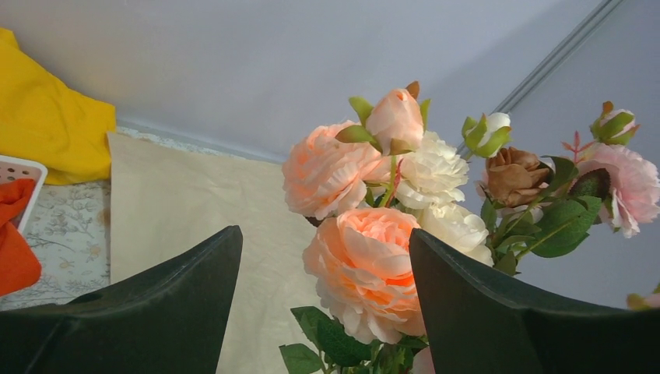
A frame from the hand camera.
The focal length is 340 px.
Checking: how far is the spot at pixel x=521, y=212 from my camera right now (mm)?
Approx. 237 mm
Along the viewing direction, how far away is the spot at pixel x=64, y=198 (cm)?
Approx. 52.4 cm
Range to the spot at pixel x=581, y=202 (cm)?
Approx. 23.3 cm
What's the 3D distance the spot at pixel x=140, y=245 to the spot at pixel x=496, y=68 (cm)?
Approx. 93.3 cm
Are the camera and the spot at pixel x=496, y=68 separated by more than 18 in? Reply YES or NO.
YES
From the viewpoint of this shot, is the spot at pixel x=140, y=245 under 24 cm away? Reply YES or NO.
NO
